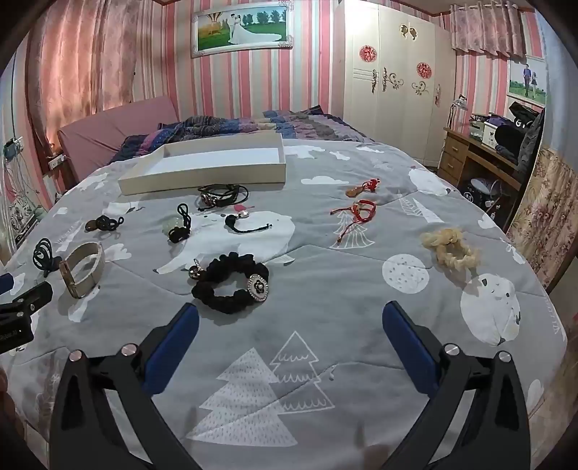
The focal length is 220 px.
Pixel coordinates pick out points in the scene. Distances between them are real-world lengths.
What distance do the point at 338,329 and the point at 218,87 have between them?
3.206 m

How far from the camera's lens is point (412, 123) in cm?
220.3

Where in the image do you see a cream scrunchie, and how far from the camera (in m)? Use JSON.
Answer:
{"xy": [452, 248], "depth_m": 0.223}

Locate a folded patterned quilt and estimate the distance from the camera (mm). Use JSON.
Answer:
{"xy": [253, 125], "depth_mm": 1694}

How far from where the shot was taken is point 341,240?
0.248 m

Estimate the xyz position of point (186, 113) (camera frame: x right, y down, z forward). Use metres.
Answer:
(-1.455, -1.757, 2.553)

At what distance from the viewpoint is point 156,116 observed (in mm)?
2046

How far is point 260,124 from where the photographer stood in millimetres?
1731

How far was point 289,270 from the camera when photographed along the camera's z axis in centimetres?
21.2

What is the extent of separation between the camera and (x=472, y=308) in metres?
0.162

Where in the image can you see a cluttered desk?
[484, 152]

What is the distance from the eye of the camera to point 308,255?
0.754 feet

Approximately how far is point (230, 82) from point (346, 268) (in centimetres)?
311.1

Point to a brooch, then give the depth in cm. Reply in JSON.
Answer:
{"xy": [231, 286], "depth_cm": 19.4}

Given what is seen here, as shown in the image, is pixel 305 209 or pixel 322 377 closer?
pixel 322 377

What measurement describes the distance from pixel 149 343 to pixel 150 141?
194.6cm

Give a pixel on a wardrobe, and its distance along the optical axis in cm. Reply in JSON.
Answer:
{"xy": [394, 76], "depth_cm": 186.0}

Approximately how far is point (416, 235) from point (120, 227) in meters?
0.422

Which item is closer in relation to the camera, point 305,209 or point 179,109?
point 305,209

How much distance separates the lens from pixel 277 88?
8.079ft

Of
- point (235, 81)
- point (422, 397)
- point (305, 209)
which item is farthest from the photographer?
point (235, 81)

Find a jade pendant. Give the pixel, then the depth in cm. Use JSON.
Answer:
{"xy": [172, 224], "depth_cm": 26.7}

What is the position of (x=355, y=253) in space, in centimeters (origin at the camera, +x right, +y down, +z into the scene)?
(7.0, 1.7, 23.1)
